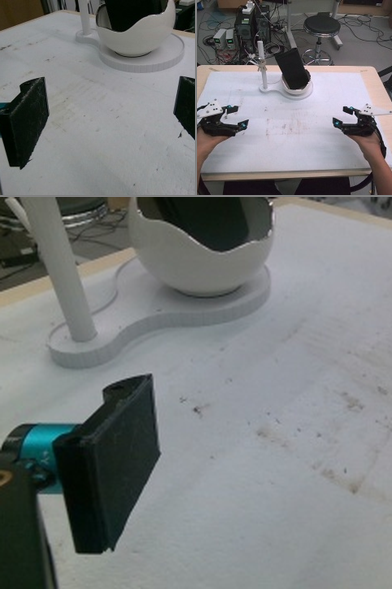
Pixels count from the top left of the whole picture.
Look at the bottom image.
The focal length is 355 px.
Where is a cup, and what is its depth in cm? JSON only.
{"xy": [199, 255], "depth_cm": 29.4}
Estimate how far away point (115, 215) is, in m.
2.24
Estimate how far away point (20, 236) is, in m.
1.85
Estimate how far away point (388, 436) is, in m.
0.25
